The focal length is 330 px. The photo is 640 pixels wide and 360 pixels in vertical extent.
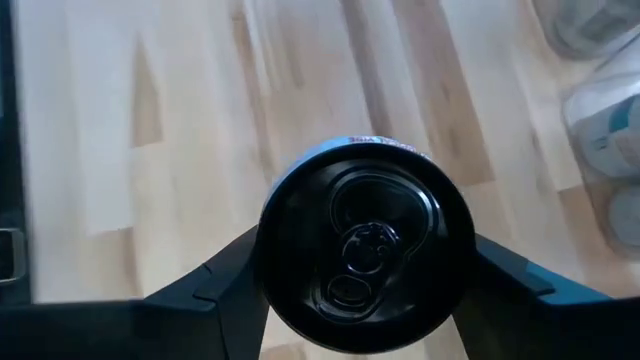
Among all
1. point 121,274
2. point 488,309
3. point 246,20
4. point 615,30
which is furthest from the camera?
point 246,20

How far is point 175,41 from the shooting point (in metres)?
0.304

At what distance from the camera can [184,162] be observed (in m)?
0.287

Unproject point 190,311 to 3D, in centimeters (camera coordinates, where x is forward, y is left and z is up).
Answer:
(5.4, 2.3, -2.2)

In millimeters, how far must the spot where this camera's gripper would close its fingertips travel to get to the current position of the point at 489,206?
194

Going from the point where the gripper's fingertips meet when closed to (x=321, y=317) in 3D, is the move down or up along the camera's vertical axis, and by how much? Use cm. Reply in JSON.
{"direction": "down", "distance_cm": 1.7}

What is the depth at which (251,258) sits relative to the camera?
0.264 feet

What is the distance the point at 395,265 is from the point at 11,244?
1.080 feet

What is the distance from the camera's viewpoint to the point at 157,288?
0.273 m

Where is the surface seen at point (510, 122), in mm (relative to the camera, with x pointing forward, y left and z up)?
(269, -152, 48)

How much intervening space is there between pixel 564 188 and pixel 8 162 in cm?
48.2

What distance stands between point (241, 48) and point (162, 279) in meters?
0.215

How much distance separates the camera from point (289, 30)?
11.67 inches

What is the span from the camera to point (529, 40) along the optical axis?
0.909ft

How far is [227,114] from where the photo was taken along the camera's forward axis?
0.290 meters

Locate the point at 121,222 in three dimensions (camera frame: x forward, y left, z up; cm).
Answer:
(28.3, 18.0, -3.7)

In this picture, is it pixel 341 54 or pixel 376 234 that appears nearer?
pixel 376 234

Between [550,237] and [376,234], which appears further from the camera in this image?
[550,237]

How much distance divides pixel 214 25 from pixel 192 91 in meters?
0.067

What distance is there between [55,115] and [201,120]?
0.473 ft

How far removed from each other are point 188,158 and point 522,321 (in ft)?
0.915

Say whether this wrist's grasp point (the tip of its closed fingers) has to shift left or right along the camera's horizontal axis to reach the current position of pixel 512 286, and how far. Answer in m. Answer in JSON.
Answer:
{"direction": "right", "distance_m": 0.028}

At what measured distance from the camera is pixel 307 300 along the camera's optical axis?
0.085 meters

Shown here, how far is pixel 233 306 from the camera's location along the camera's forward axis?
70 millimetres

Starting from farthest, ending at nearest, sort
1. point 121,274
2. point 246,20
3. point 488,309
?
point 246,20, point 121,274, point 488,309

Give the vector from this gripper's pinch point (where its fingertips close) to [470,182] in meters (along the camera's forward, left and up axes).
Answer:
(0.156, -0.106, 0.017)
